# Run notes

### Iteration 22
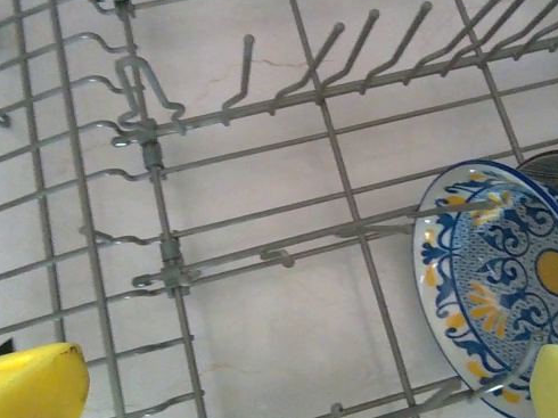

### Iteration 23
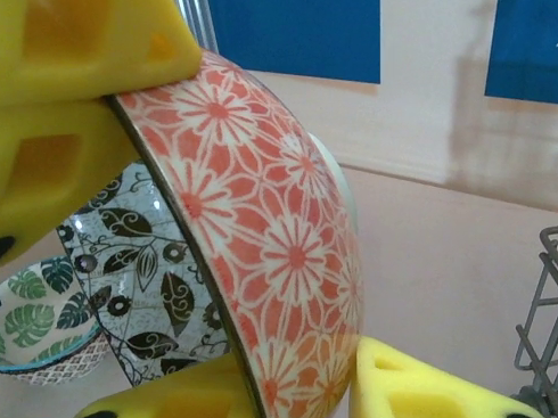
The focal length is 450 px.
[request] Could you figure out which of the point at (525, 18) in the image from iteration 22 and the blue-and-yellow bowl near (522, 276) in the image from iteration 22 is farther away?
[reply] The point at (525, 18) in the image from iteration 22.
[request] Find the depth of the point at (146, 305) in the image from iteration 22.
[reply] 27.3 cm.
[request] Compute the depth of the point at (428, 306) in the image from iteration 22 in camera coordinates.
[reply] 25.4 cm.
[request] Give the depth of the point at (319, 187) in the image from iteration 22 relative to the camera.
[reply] 28.1 cm.
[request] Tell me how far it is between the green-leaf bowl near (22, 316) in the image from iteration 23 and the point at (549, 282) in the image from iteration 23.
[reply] 50.2 cm.
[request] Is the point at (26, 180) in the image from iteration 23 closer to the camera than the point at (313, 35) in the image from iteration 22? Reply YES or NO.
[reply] YES.
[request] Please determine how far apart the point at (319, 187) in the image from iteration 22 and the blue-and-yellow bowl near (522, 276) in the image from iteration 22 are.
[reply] 12.7 cm.
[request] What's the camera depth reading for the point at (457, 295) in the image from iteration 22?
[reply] 25.4 cm.
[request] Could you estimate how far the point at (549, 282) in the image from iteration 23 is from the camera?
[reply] 42.3 cm.
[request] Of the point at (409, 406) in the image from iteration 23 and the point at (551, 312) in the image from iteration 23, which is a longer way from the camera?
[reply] The point at (551, 312) in the image from iteration 23.
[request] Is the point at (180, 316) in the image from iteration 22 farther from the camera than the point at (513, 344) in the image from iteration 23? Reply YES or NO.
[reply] NO.
